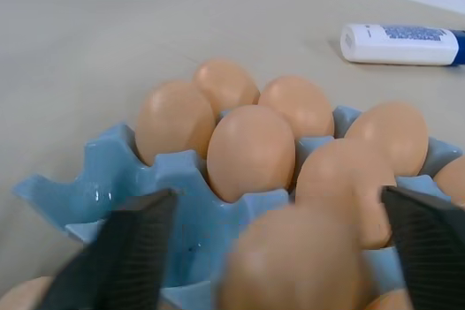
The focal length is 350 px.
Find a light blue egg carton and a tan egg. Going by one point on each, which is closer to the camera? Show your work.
Light blue egg carton: pixel (114, 185), depth ≈ 17.7 cm
Tan egg: pixel (291, 95), depth ≈ 21.2 cm
Compare the depths: 17.7 < 21.2
Answer: light blue egg carton
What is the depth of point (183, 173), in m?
0.165
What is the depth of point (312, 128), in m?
0.202
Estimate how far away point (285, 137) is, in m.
0.175
